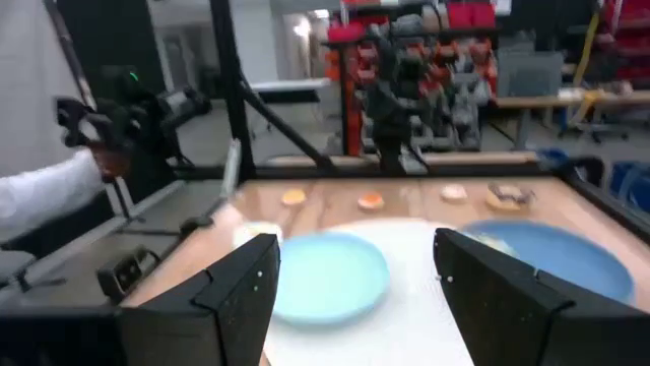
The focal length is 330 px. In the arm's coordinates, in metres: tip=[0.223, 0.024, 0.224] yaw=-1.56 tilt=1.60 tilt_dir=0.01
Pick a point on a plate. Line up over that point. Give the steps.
Plate: at (335, 278)
Spot straight below the gripper: below the image
Error right in the image: about -0.012 m
Error up in the image: about 0.283 m
Image right, in the arm's axes = (cos(yaw), sin(yaw)) = (cos(-1.56), sin(-1.56)) = (0.011, -1.000)
Image up, in the arm's axes = (-sin(yaw), cos(yaw)) = (1.000, 0.011)
Move = error right * image right + error up * image up = -0.012 * (0.011, -1.000) + 0.283 * (1.000, 0.011) = (0.283, 0.015) m
Target = tip + move = (0.223, 0.024) + (0.283, 0.015) = (0.506, 0.039) m
Length of the move = sqrt(0.283^2 + 0.015^2) = 0.283 m
Lined up already (within 0.02 m)? 0.283 >= 0.02, so no
